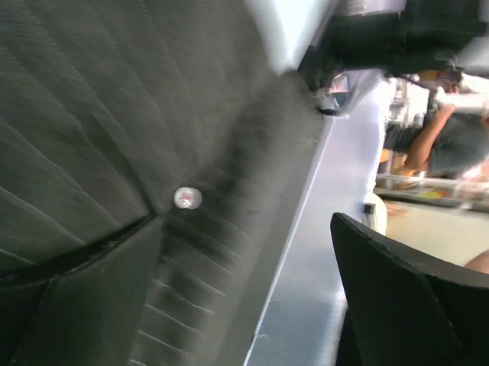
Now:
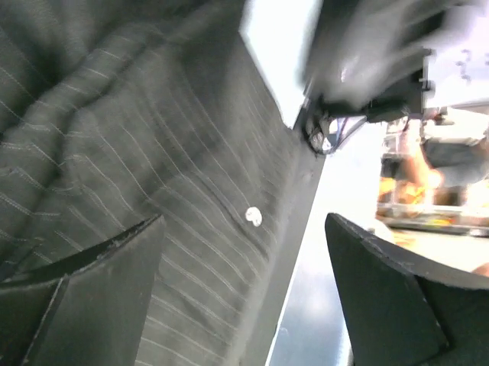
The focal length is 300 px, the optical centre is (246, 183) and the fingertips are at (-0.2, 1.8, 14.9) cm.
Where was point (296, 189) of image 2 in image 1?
[291, 160]
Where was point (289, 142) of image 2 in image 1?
[285, 97]
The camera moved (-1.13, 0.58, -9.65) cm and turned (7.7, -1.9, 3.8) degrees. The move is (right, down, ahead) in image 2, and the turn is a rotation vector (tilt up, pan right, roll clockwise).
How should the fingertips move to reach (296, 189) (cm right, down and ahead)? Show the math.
In image 1: (291, 160)
Lens distortion: small
Without the rotation = (291, 160) rotated by (-7.7, 1.9, -3.8) degrees = (301, 197)
Parallax in y = 197 - 189 = 8 px, too small to triangulate
Depth by eye ~ 39.2 cm
Right of the camera = (x - centre x) * depth / focal length = (296 - 246) * 39.2 / 300 = 6.5 cm
Down from the camera = (y - centre y) * depth / focal length = (189 - 183) * 39.2 / 300 = 0.8 cm
From the fingertips = (right, down, depth) - fingertips = (6.5, 0.8, 39.2) - (-0.2, 1.8, 14.9) = (6.7, -1.0, 24.3) cm
Between the fingers? no
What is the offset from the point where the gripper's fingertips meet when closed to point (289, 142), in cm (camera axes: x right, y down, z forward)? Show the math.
In image 1: (285, 97)
Lens distortion: small
Without the rotation = (285, 97) rotated by (-7.7, 1.9, -3.8) degrees = (290, 136)
Parallax in y = 136 - 142 = -6 px, too small to triangulate
Depth by eye ~ 36.9 cm
Right of the camera = (x - centre x) * depth / focal length = (289 - 246) * 36.9 / 300 = 5.3 cm
Down from the camera = (y - centre y) * depth / focal length = (142 - 183) * 36.9 / 300 = -5.0 cm
From the fingertips = (right, down, depth) - fingertips = (5.3, -5.0, 36.9) - (-0.2, 1.8, 14.9) = (5.5, -6.8, 22.0) cm
Between the fingers? no
